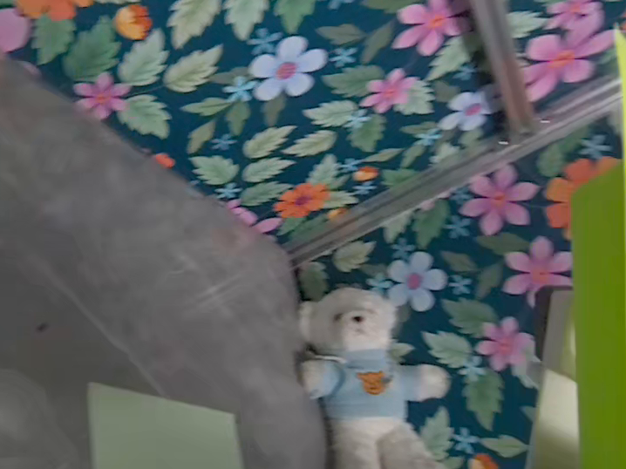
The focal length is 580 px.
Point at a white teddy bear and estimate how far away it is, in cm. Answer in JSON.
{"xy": [364, 385], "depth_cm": 82.0}
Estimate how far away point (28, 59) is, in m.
0.585
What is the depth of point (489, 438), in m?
0.810
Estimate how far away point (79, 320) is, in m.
0.491
